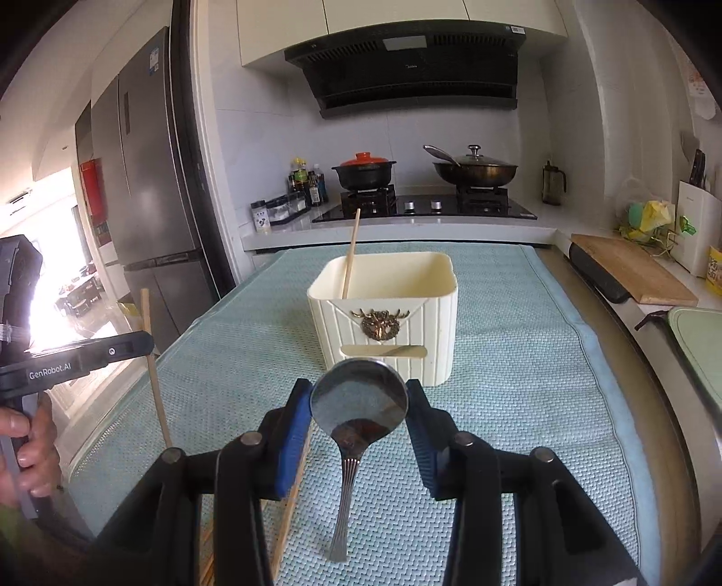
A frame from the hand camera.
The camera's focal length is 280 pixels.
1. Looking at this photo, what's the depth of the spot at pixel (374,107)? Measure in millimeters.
Roughly 979 mm.
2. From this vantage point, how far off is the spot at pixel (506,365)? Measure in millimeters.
335 mm or so.
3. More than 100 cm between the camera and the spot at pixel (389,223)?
no
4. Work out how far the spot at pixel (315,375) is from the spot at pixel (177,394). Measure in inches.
approx 9.3 in
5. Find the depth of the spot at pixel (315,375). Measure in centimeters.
37.7 cm.
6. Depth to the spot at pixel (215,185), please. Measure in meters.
The spot at pixel (215,185) sits about 0.767 m away.
